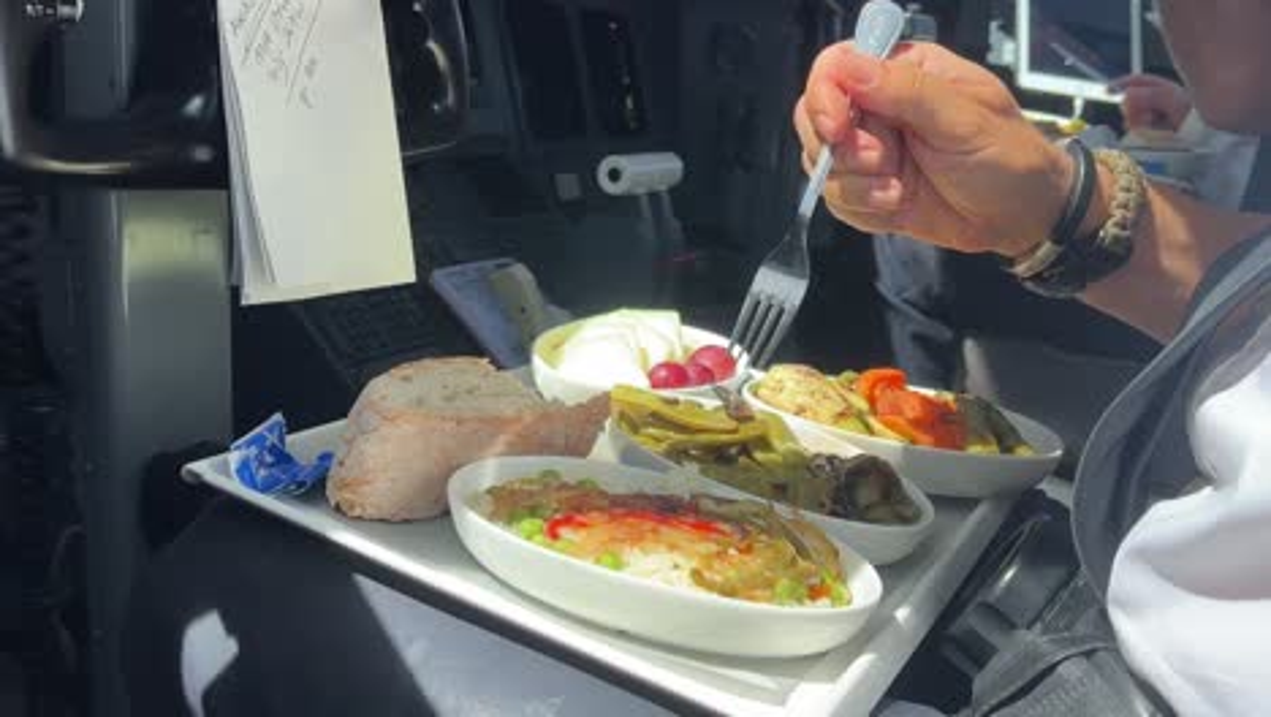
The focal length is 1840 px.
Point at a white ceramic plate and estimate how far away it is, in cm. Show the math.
Position in the image: (645, 593)
Endpoints: (449, 495), (851, 636)
Size in the image = sqrt((851 - 449)^2 + (636 - 495)^2) = 426 px
True size: about 16.4 cm
Depth = focal length * true size / size in the image = 1840 * 16.4 / 426 = 70.8 cm
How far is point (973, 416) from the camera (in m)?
0.973
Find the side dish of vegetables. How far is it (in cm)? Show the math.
Position in the image: (892, 408)
Endpoints: (759, 381), (1033, 449)
Size in the image = sqrt((1033 - 759)^2 + (449 - 381)^2) = 282 px
True size: about 14.9 cm
Depth = focal length * true size / size in the image = 1840 * 14.9 / 282 = 97.2 cm
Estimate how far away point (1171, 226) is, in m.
0.893
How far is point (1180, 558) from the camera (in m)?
0.662
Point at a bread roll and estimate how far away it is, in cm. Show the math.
Position in the image: (446, 435)
Endpoints: (332, 468), (606, 395)
Size in the image = sqrt((606 - 332)^2 + (468 - 395)^2) = 284 px
True size: about 12.5 cm
Depth = focal length * true size / size in the image = 1840 * 12.5 / 284 = 81.0 cm
